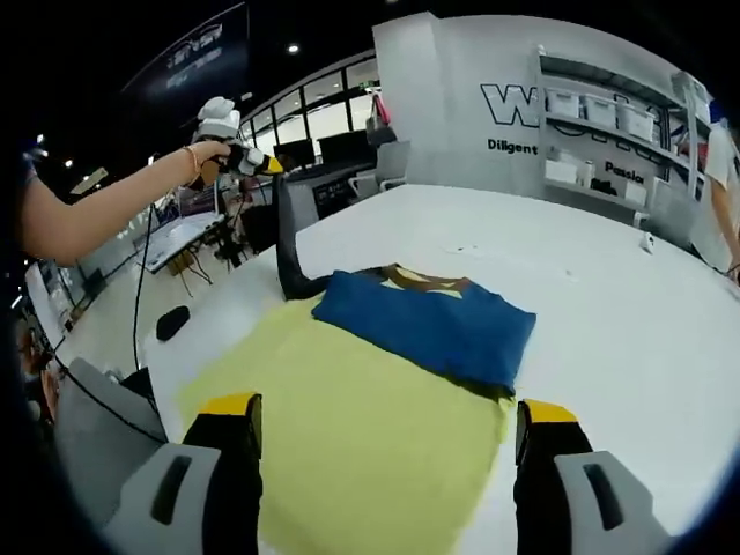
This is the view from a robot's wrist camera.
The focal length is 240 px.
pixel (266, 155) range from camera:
327 mm.
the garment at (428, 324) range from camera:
307 mm.
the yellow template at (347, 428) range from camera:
208 mm.
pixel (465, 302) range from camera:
332 mm.
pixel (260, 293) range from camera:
435 mm.
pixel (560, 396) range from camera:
195 mm.
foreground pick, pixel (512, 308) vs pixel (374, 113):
Pixel (512, 308).
